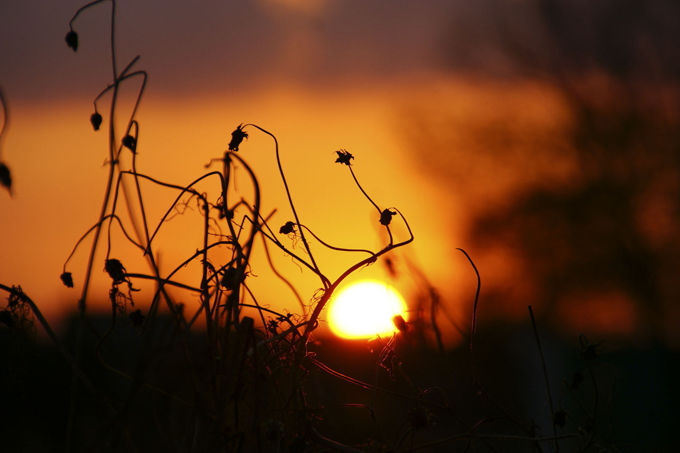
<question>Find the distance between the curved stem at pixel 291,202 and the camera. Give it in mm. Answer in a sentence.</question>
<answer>The depth of the curved stem at pixel 291,202 is 552 millimetres.</answer>
